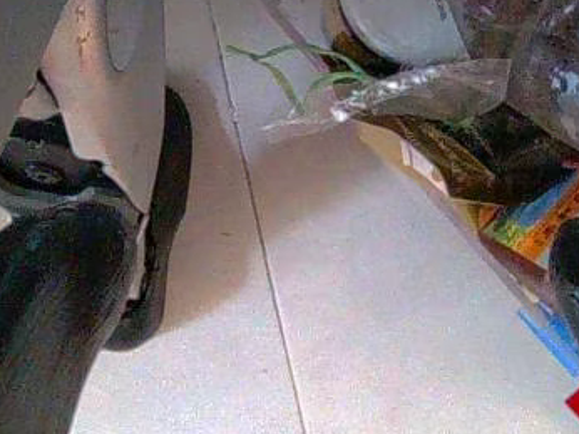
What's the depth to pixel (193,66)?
53 cm from the camera.
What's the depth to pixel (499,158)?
33 cm from the camera.
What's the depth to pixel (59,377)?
8 cm from the camera.
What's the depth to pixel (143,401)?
55 cm from the camera.
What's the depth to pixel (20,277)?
7 cm from the camera.
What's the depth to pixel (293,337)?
55 cm from the camera.
